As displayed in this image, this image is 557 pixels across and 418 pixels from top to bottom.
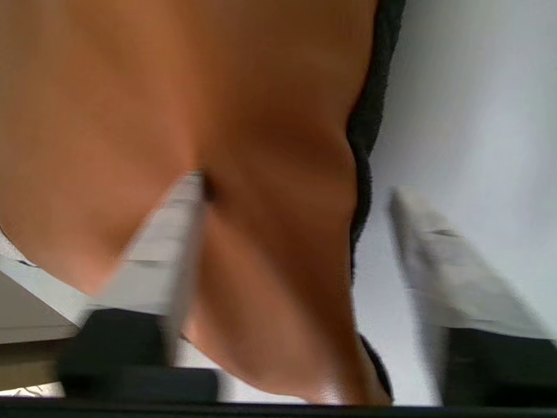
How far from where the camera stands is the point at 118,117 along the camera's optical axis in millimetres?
160

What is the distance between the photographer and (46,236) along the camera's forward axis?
0.644 feet

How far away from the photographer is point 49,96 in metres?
0.178

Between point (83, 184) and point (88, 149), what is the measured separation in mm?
18

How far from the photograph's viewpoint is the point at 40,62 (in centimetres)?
17.4

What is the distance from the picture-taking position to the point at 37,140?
0.186 m

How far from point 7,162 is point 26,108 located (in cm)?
3.4

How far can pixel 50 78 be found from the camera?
0.175m

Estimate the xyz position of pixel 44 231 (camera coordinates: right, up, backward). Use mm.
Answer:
(-126, -12, -196)

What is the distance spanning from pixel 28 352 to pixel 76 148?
2.229 ft

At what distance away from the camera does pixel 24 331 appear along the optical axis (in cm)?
53.5

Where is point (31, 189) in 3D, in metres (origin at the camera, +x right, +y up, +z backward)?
(-0.132, 0.010, -0.194)

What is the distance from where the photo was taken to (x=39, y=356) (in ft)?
2.212

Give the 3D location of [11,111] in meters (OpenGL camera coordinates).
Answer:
(-0.140, 0.051, -0.189)

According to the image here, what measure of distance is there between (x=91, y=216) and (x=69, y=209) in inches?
0.64

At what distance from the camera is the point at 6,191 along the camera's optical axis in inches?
7.93
